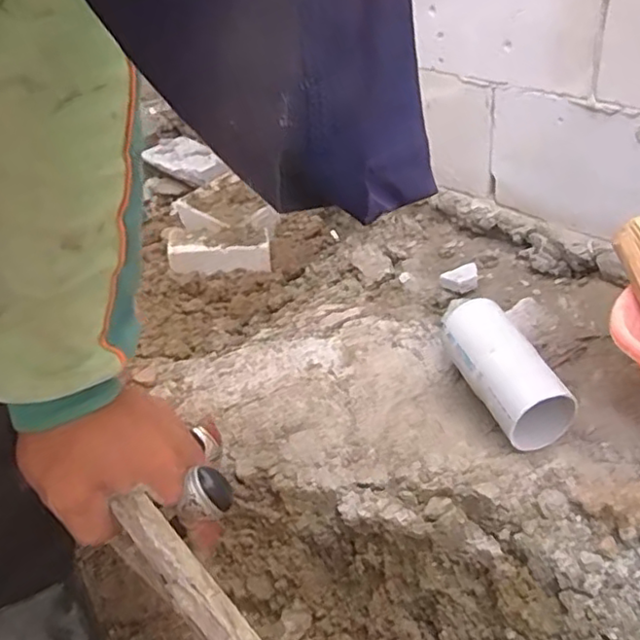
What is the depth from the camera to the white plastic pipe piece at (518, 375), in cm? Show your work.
Edges: (458, 304), (556, 440)
Actual size across the line of sight ≈ 21.2 cm
Apparent size = √((556 - 458)² + (440 - 304)²) = 168 px
Focal length ≈ 630 px
Distance from the camera = focal length · actual size / apparent size = 630 · 21.2 / 168 = 79.5 cm
